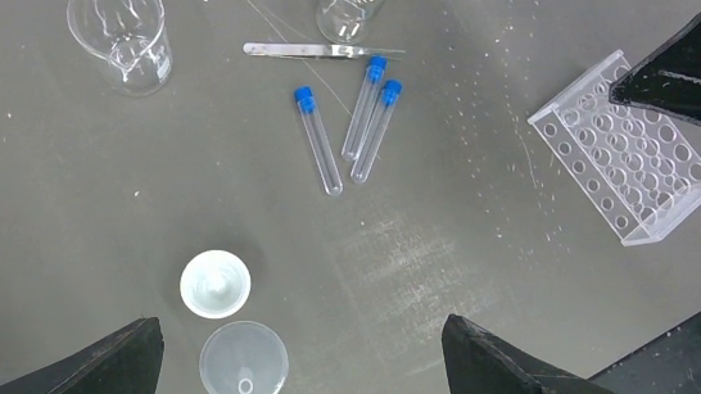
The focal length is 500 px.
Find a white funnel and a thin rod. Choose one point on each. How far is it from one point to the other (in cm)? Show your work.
White funnel: pixel (216, 282), depth: about 34.1 cm
Thin rod: pixel (315, 48), depth: about 38.7 cm
Difference across the image: about 19.3 cm
Depth difference = 38.7 - 34.1 = 4.6 cm
Distance = sqrt(difference across the image^2 + depth difference^2) = sqrt(19.3^2 + 4.6^2) = 19.8 cm
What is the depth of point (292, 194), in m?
0.380
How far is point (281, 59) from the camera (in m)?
0.386
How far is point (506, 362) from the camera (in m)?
0.104
